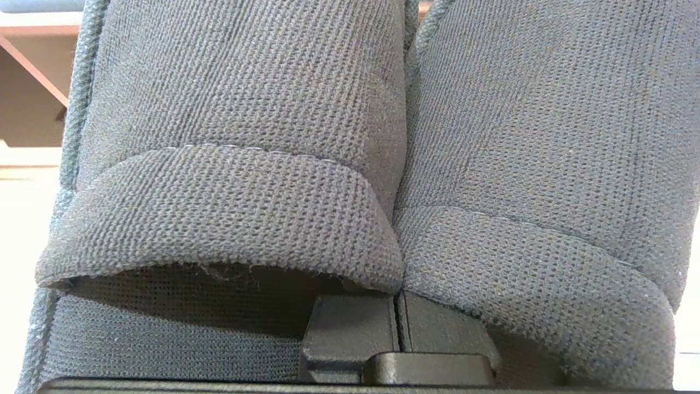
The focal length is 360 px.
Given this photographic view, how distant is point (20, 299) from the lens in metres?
0.750
